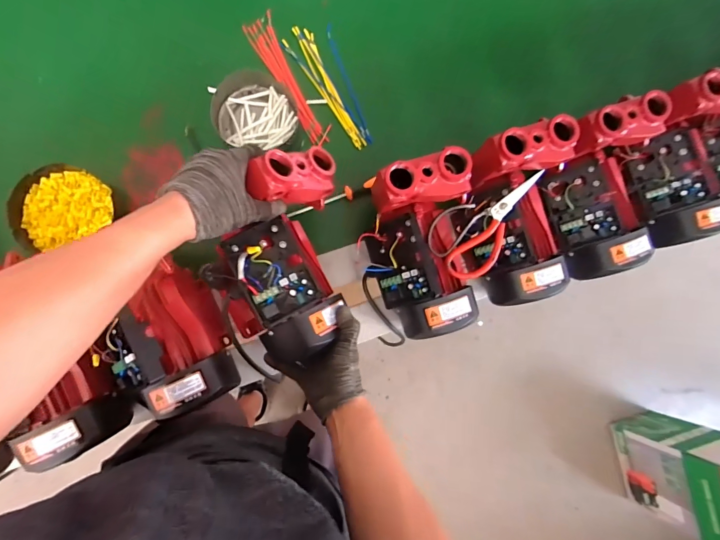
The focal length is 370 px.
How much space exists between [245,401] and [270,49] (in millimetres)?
975

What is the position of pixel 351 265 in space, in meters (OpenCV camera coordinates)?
(-0.014, -0.007, 0.639)

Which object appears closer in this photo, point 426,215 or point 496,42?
point 426,215

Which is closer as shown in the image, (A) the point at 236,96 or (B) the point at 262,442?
(B) the point at 262,442

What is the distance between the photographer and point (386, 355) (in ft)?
4.40

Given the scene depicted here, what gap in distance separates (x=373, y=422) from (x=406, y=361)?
0.91 metres

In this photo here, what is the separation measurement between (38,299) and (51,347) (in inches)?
1.49

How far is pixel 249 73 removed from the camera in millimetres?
617

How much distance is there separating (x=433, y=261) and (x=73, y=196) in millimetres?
554

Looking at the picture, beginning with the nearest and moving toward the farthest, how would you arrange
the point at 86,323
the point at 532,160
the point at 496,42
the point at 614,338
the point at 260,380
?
the point at 86,323
the point at 532,160
the point at 496,42
the point at 260,380
the point at 614,338

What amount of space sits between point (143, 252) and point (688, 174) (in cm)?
77.8

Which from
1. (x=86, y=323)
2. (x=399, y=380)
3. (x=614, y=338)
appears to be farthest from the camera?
(x=614, y=338)

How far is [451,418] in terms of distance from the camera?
1.29 metres

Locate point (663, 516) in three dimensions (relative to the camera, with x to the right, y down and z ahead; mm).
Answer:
(1009, 820, 1243)

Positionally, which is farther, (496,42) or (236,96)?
(496,42)

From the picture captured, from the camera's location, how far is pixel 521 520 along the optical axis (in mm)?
1449

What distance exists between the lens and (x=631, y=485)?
4.349 ft

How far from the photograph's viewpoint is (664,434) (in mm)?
1267

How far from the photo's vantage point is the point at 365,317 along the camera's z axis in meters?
0.64

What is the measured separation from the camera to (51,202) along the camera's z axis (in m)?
0.56

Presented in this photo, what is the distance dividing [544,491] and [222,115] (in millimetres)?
1666

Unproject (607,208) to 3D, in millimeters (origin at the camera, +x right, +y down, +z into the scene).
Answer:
(375, -94, 566)

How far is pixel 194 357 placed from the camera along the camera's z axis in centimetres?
49.5
